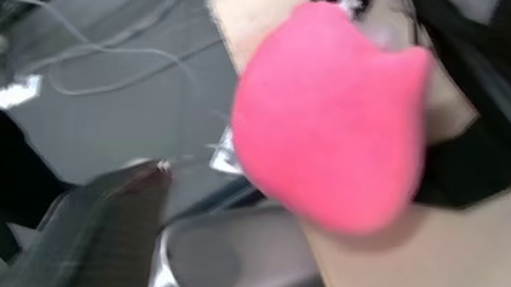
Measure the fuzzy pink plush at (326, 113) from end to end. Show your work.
True size ≈ 8.2 cm
Opposite edges: (243, 72), (422, 162)
Size in the image = √((422 - 243)² + (162 - 72)²) = 200 px
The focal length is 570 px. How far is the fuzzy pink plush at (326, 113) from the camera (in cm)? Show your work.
Distance = focal length · true size / size in the image = 570 · 8.2 / 200 = 23.4 cm
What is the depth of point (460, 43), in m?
0.237
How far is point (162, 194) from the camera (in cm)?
10.4
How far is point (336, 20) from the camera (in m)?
0.226
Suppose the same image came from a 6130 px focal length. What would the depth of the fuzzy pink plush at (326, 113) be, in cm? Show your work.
Distance = focal length · true size / size in the image = 6130 · 8.2 / 200 = 251.3 cm
